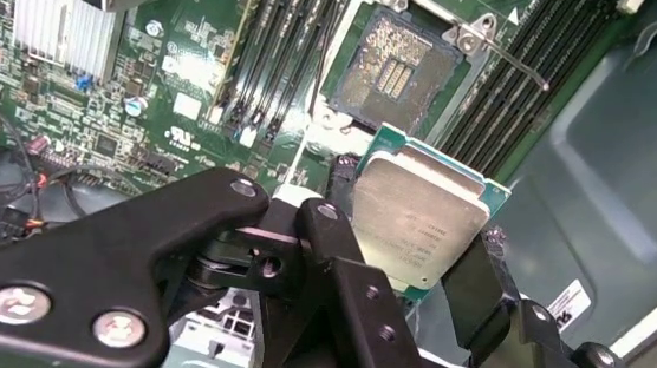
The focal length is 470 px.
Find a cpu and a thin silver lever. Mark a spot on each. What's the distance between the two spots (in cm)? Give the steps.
Cpu: at (418, 219), depth ≈ 14.7 cm
Thin silver lever: at (519, 65), depth ≈ 24.5 cm
Difference across the image ≈ 10.5 cm
Depth difference = 24.5 - 14.7 = 9.8 cm
Straight-line distance = √(difference across the image² + depth difference²) = √(10.5² + 9.8²) = 14.4 cm
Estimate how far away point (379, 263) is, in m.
0.157
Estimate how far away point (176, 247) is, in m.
0.082
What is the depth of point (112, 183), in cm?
28.8
